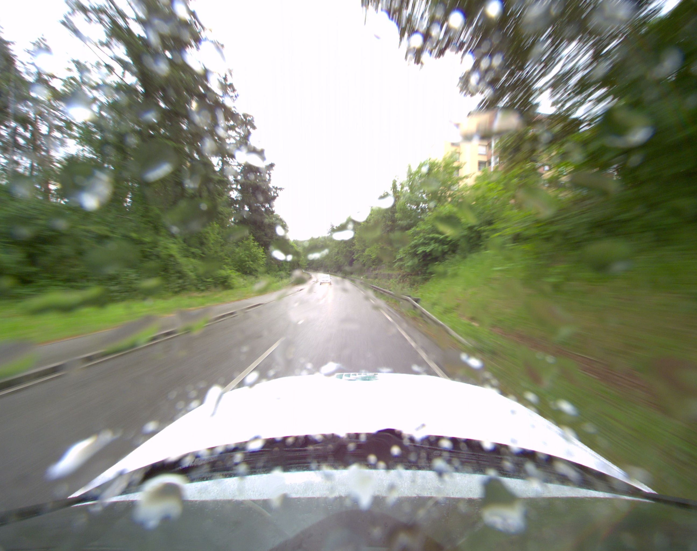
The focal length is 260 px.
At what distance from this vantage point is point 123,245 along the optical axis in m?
15.4

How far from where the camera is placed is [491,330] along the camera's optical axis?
261 inches

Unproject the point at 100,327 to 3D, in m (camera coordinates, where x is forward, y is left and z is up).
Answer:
(6.83, 6.63, -1.38)

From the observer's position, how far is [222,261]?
2657 centimetres

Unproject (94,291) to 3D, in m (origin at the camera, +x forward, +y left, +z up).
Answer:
(12.39, 12.31, -0.81)

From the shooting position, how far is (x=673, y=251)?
4.69 metres

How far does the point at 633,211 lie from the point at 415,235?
1282 centimetres

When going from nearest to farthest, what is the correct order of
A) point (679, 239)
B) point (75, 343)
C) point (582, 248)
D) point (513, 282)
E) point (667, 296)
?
point (667, 296) → point (679, 239) → point (75, 343) → point (582, 248) → point (513, 282)

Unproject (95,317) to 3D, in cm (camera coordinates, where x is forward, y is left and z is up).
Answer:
(728, 721, -121)

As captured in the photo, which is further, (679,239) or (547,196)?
(547,196)

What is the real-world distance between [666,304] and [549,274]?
2309 mm

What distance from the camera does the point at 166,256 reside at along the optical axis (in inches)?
646

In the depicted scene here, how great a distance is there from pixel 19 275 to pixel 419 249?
728 inches

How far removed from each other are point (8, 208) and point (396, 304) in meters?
17.9

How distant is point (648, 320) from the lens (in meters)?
4.11

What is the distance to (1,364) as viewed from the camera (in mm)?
4749

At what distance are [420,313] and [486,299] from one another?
2.10 m

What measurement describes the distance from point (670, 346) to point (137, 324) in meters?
11.6

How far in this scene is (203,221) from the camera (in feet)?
89.1

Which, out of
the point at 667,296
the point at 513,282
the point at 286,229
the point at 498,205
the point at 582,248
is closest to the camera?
the point at 667,296

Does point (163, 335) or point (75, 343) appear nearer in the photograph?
point (75, 343)

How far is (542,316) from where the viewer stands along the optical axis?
575 cm
